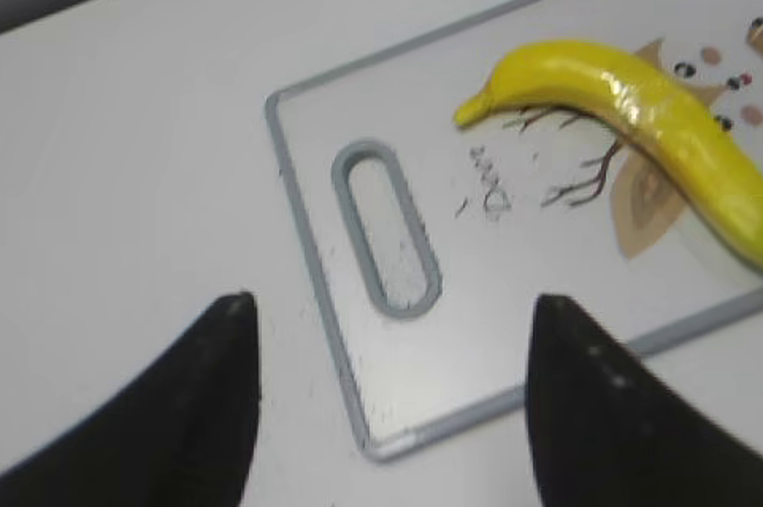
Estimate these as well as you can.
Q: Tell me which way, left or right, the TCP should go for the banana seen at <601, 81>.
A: right
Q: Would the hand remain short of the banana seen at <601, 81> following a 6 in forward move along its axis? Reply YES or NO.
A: YES
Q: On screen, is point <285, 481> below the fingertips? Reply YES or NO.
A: YES
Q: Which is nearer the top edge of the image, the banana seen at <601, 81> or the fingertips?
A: the banana seen at <601, 81>
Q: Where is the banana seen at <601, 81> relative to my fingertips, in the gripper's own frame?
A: 4.6 in right / 1.6 in down / 11.9 in forward
